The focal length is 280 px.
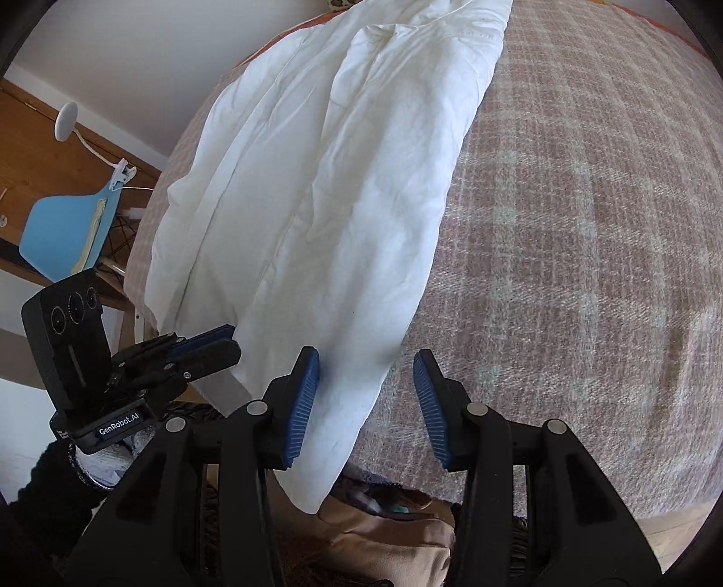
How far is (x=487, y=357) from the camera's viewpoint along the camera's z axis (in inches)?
4.86

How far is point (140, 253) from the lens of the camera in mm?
402

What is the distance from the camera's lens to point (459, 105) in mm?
137

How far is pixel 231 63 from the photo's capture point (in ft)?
1.945

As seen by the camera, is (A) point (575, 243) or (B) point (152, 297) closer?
(A) point (575, 243)

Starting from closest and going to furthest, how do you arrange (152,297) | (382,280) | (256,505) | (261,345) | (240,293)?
(256,505), (382,280), (261,345), (240,293), (152,297)

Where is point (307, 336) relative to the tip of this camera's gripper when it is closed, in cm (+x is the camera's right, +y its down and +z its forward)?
(-3.1, -0.9, 1.7)

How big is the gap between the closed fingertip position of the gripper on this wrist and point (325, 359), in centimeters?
2.1

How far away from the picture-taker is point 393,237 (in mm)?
136

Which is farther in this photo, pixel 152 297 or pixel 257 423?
pixel 152 297

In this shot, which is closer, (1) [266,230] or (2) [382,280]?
(2) [382,280]

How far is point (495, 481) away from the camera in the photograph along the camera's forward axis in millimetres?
48

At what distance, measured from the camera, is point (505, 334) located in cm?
12.3

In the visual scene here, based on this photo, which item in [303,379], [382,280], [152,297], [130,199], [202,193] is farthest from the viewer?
[130,199]

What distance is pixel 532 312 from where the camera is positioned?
11.9 centimetres

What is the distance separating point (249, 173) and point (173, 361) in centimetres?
18.6

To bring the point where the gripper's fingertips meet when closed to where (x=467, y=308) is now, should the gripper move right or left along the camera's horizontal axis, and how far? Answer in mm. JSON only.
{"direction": "right", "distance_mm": 52}

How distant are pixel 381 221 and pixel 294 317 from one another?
72 mm

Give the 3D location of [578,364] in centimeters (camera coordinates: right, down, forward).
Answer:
(10.5, 3.8, 10.2)

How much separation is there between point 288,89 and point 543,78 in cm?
26.5

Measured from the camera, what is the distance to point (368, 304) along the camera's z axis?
0.133m

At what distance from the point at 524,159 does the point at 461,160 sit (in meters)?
0.041

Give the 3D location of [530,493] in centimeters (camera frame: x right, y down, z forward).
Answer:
(4.9, 6.1, 5.3)

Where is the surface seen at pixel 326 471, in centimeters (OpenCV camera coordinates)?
(-1.9, 9.9, 12.3)

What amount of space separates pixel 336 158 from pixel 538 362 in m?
0.168

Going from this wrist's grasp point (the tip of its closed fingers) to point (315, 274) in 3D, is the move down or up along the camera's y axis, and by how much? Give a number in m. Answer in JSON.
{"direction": "up", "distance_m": 0.043}

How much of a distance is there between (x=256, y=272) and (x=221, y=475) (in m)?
0.167
